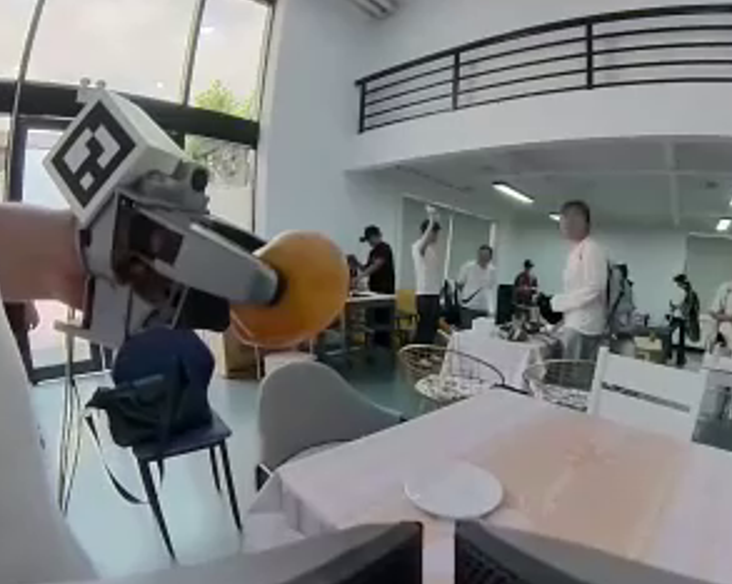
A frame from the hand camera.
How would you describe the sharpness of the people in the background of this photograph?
The people in the background appear soft and lack fine detail.
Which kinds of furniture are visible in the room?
Tables and chairs.
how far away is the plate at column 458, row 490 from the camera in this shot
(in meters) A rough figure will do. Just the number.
0.5
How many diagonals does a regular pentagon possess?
A regular pentagon possesses five diagonals.
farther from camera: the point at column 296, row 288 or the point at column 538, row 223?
point at column 538, row 223
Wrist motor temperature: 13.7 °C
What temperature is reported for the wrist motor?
The reported wrist motor temperature is 13.7 °C.
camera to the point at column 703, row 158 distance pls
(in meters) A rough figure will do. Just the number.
2.8
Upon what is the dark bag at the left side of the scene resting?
The dark bag is resting on a dark chair.
